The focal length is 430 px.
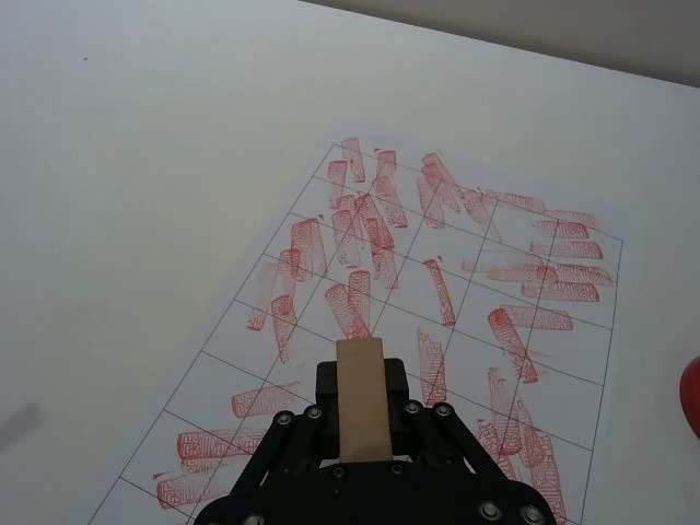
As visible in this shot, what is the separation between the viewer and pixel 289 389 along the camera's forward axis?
212 mm

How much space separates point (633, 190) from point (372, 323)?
0.20 m

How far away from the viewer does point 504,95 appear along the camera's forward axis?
0.33 metres

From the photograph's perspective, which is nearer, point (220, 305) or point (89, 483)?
point (89, 483)

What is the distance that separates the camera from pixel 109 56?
13.48 inches

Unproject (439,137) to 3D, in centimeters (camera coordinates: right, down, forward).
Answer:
(6.4, -8.9, 30.3)

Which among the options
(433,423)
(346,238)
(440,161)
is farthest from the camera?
(440,161)

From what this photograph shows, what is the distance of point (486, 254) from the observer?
0.25 meters

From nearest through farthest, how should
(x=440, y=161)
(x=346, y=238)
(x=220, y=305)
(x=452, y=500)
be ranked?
(x=452, y=500)
(x=220, y=305)
(x=346, y=238)
(x=440, y=161)

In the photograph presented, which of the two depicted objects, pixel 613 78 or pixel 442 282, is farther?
pixel 613 78

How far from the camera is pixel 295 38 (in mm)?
354

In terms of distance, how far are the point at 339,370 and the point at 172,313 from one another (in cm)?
11.9

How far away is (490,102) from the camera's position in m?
0.32

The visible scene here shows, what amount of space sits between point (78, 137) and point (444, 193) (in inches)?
10.07

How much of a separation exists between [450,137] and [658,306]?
0.544ft

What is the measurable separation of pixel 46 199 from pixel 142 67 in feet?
0.44

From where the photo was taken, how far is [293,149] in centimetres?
29.5

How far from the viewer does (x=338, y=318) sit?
0.23 m

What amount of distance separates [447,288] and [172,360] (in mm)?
152

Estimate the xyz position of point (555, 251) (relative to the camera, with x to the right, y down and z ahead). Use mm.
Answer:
(124, -7, 257)

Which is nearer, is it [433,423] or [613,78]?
[433,423]

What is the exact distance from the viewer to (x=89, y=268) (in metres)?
0.25

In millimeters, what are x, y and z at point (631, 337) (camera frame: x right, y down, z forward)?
(153, 40, 230)
